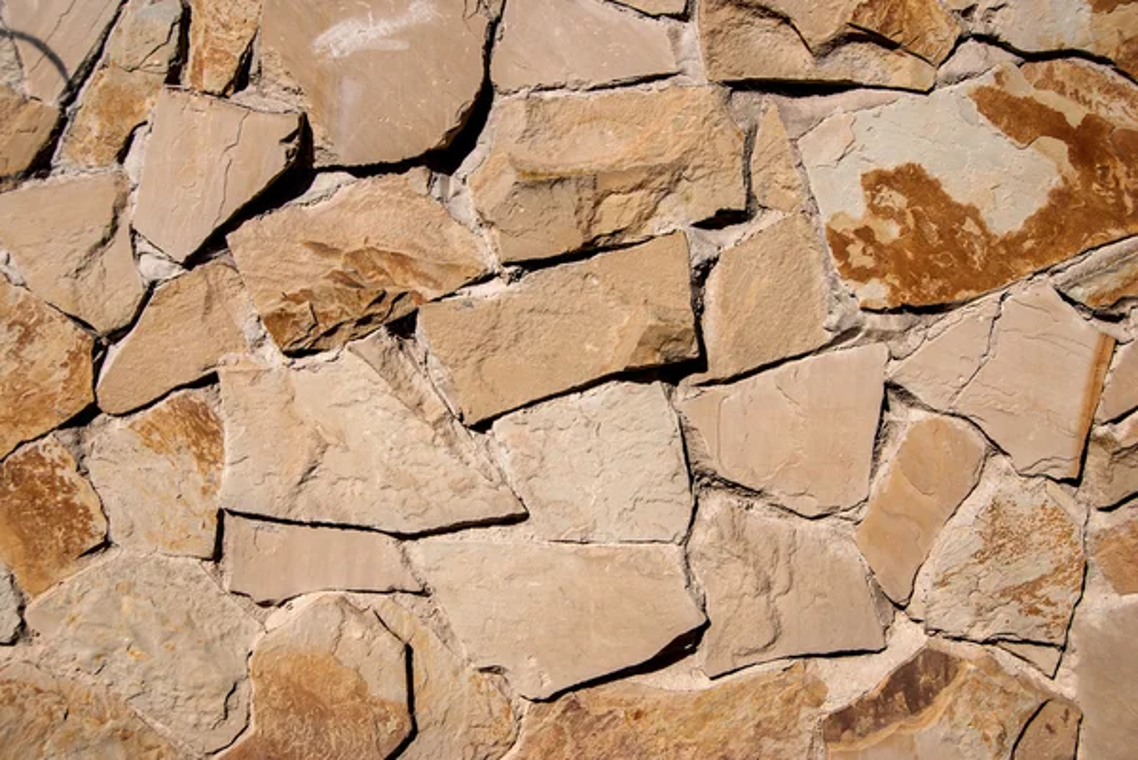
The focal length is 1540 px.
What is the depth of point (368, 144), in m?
1.701
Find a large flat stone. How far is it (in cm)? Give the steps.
Pixel: (353, 446)
Opposite edges: (224, 416), (524, 510)
Apparent size = sqrt((524 - 224)^2 + (510 - 416)^2) = 314 px
Physical size ≈ 35.2 cm
Depth = focal length * physical size / apparent size = 1540 * 35.2 / 314 = 172.6 cm
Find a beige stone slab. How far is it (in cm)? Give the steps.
Pixel: (560, 605)
Opposite edges: (435, 594), (700, 616)
Apparent size = sqrt((700 - 435)^2 + (616 - 594)^2) = 266 px
Physical size ≈ 29.8 cm
Depth = focal length * physical size / apparent size = 1540 * 29.8 / 266 = 172.5 cm
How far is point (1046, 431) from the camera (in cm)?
163.5
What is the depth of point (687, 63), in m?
1.666
